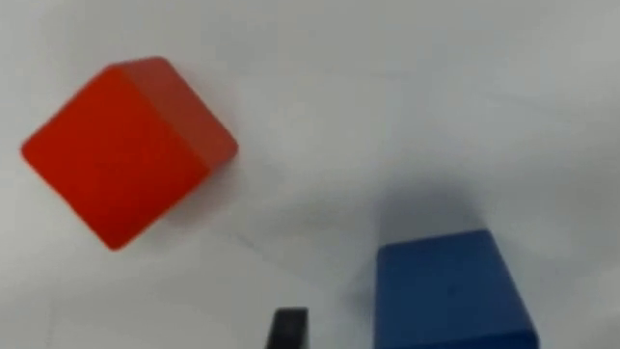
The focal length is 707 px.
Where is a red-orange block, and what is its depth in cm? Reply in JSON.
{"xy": [122, 153], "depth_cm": 14.2}
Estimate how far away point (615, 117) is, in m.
0.17
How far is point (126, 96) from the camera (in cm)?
13.8
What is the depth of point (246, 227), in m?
0.18
